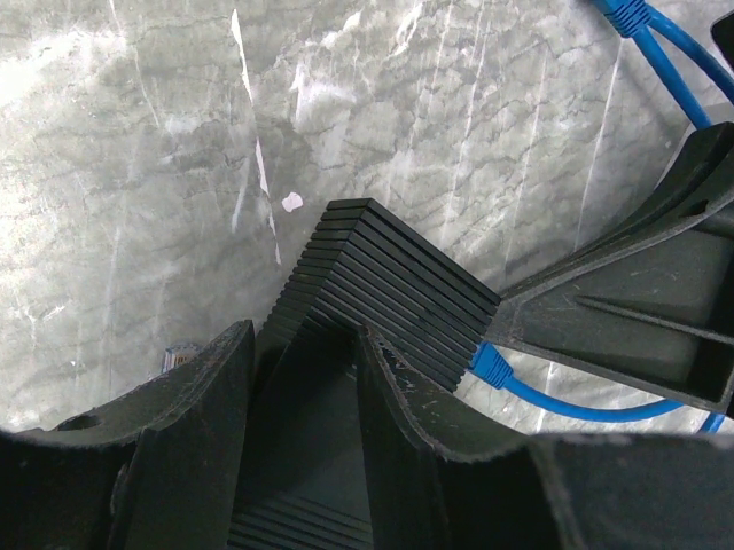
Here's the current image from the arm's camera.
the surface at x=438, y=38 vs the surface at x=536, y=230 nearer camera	the surface at x=438, y=38
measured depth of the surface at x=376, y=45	18 centimetres
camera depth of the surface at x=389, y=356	11 centimetres
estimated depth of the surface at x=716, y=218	17 centimetres
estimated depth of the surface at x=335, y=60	17 centimetres
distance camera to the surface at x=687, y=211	17 centimetres
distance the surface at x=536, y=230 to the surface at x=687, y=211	6 centimetres
